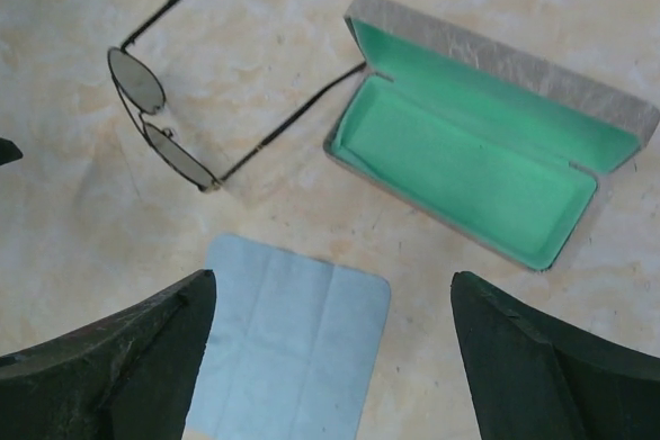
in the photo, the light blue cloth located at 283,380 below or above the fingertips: Below.
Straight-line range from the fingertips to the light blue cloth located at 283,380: 17 centimeters.
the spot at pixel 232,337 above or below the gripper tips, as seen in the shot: Below.
